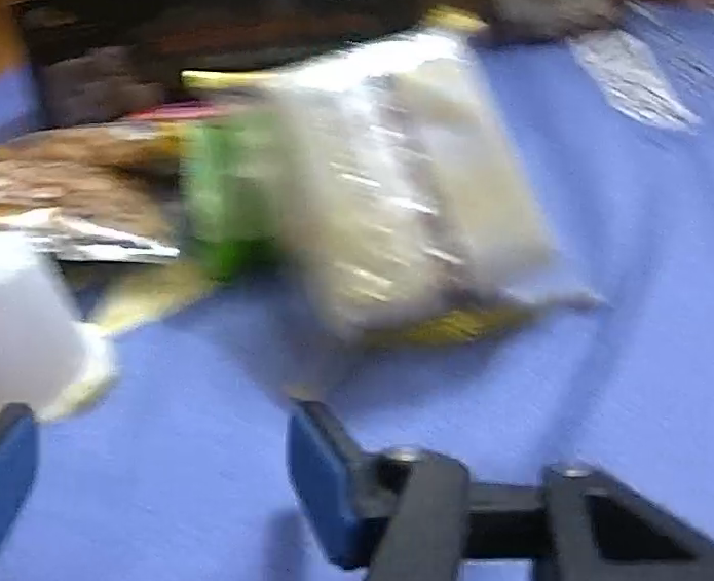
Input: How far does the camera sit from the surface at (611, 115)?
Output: 29.8 centimeters
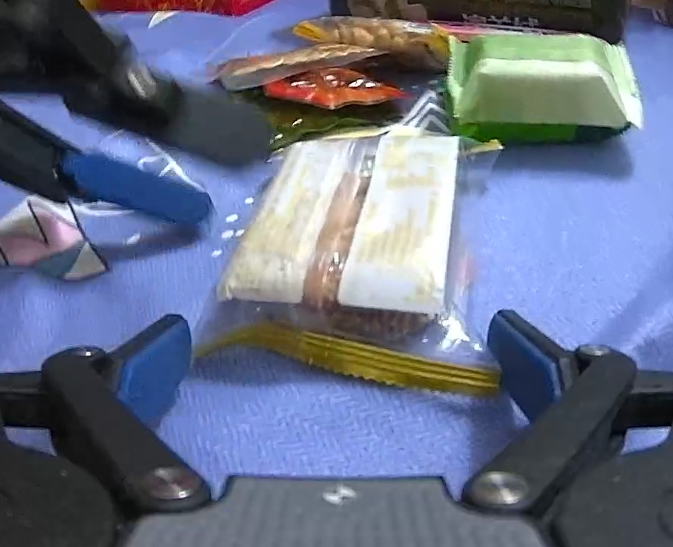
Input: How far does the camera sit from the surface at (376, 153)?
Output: 18.7 centimeters
